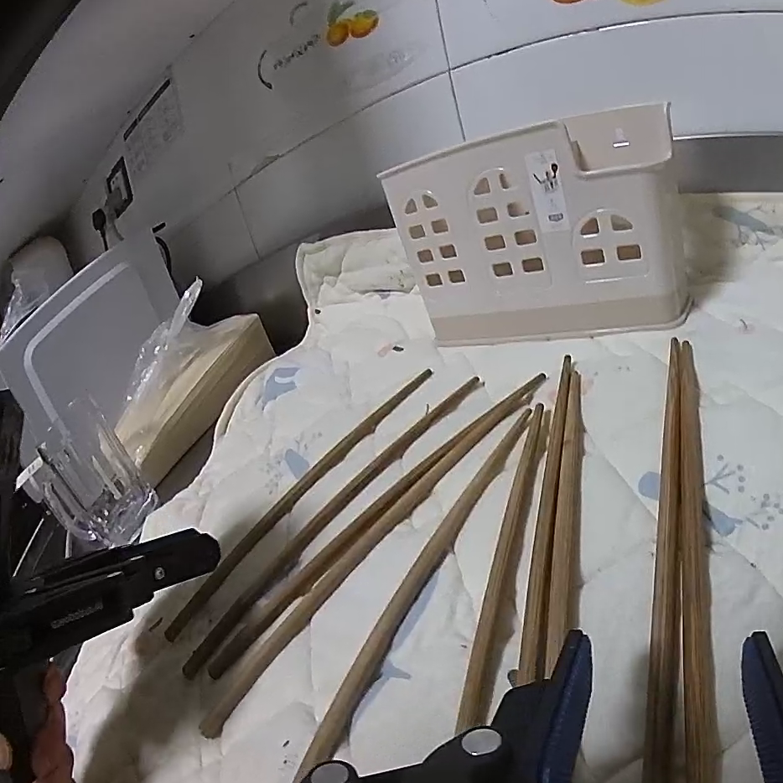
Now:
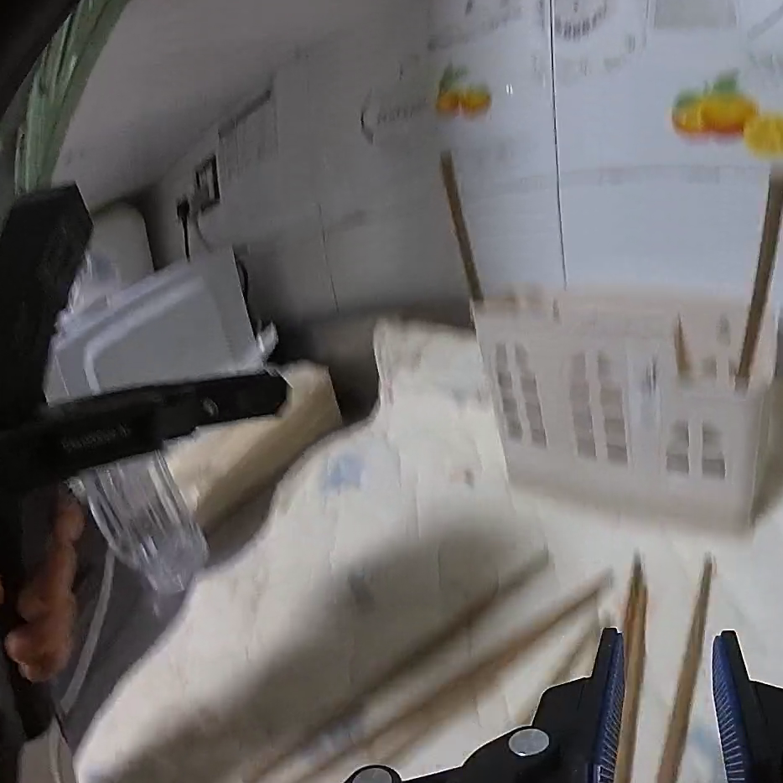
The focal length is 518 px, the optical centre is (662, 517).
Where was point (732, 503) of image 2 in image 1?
[655, 289]
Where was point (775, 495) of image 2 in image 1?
[701, 292]
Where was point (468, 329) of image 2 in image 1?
[383, 223]
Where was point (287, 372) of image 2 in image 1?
[218, 325]
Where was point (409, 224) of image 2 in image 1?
[316, 151]
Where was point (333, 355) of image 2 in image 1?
[260, 303]
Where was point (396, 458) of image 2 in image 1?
[328, 358]
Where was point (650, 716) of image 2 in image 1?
[595, 477]
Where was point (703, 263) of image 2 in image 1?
[597, 108]
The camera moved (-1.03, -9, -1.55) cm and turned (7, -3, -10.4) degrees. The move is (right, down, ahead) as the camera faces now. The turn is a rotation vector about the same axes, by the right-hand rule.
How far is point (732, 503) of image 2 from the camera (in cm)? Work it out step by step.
In image 1: (655, 289)
Lens distortion: too large to triangulate
Estimated depth ≈ 32.3 cm
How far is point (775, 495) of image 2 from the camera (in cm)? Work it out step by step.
In image 1: (701, 292)
Lens distortion: too large to triangulate
Estimated depth ≈ 37.1 cm
